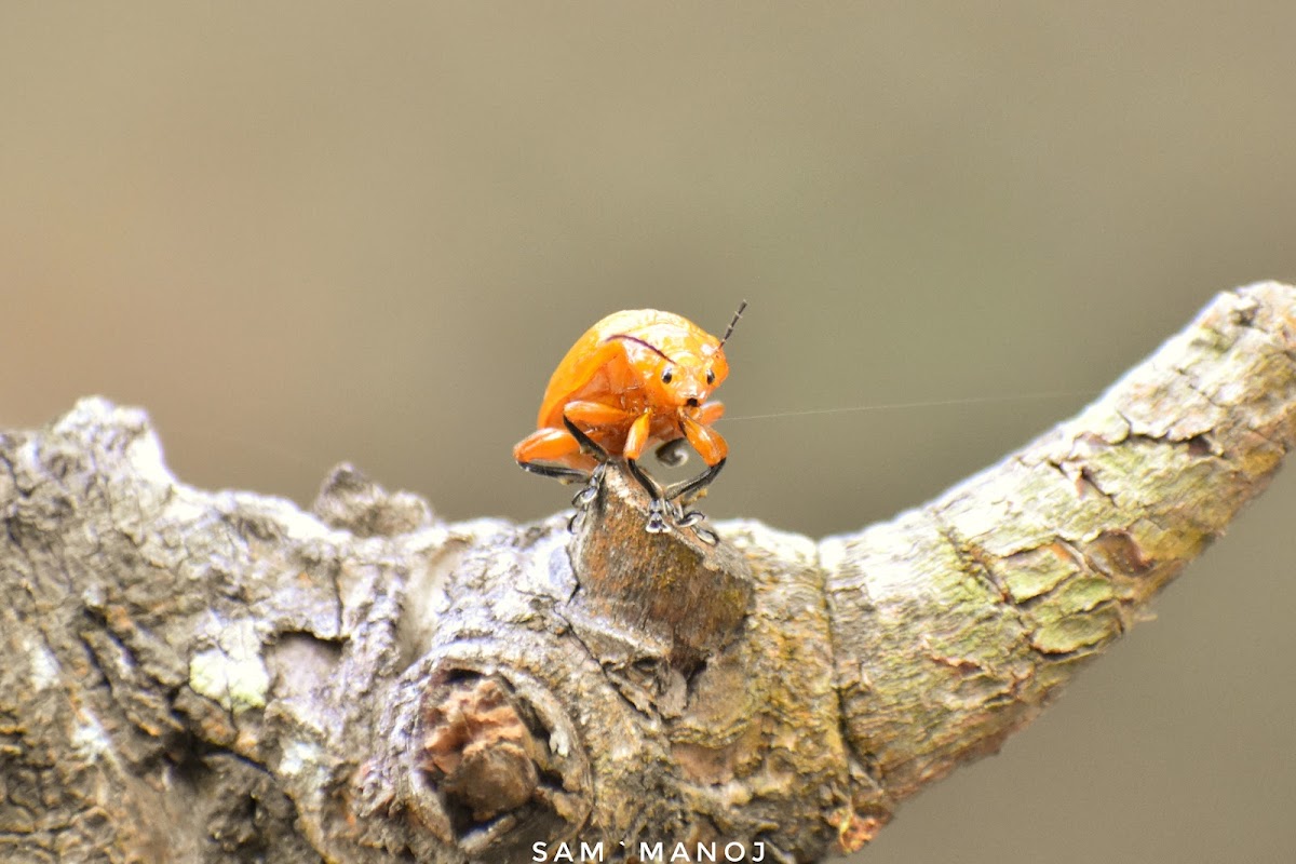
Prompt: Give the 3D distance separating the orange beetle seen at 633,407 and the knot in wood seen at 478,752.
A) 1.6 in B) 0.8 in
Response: B)

